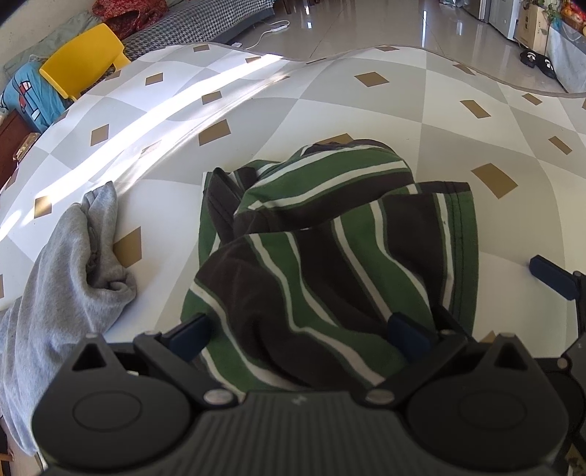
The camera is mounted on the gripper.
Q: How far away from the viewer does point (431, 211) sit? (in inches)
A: It's about 6.6 in away.
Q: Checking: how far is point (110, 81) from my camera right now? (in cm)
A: Somewhere near 47.1 cm.
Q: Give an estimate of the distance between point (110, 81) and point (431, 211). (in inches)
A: About 30.3 in, straight-line.
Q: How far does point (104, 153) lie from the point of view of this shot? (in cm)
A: Point (104, 153) sits about 41.1 cm away.
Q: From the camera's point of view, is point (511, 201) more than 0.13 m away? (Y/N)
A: Y
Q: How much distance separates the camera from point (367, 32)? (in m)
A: It's roughly 1.172 m from the lens.
